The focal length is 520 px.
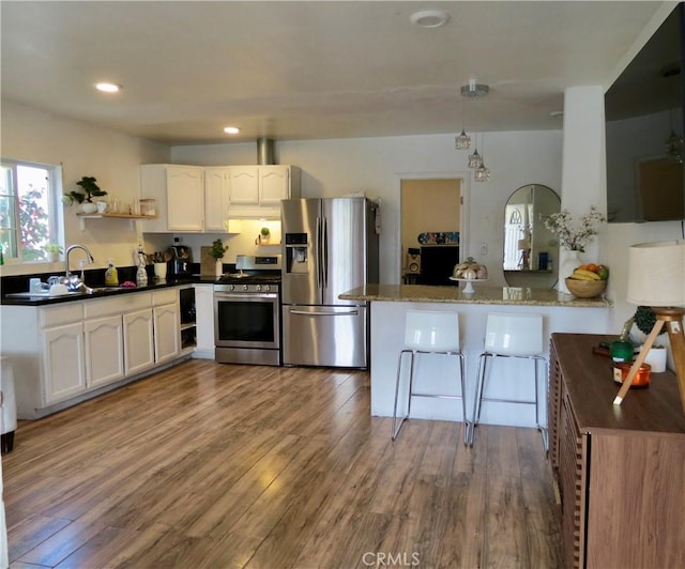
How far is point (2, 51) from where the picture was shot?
2.96 m

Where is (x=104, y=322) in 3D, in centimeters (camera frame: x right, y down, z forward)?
(-196, 31, 429)

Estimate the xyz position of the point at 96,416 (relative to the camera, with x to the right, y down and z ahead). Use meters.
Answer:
(-1.83, 0.98, 3.87)

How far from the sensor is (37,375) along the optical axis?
147 inches

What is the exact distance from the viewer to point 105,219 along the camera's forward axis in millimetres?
5059

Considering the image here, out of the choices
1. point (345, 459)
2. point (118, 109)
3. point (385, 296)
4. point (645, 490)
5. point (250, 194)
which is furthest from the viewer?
point (250, 194)

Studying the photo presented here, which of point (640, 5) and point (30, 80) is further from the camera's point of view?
point (30, 80)

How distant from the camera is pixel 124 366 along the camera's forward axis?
14.9ft

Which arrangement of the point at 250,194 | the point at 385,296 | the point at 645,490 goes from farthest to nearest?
the point at 250,194, the point at 385,296, the point at 645,490

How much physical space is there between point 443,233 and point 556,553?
606 centimetres

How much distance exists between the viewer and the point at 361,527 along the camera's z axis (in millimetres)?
2363

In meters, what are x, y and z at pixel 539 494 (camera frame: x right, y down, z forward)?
(1.01, 1.07, 2.65)

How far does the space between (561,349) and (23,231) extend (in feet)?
13.5

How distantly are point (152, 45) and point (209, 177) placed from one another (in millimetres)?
2893

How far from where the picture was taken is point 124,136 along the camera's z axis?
5.34 meters

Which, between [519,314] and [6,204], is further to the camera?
[6,204]

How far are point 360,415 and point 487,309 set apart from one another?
121 cm

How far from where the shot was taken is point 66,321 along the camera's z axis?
3926 mm

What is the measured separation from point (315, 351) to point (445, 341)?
214 cm

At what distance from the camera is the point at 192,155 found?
614cm

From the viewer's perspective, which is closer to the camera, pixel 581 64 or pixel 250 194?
pixel 581 64

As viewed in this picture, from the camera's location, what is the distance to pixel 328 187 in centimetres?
585

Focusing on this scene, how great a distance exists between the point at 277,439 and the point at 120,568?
1.42 m
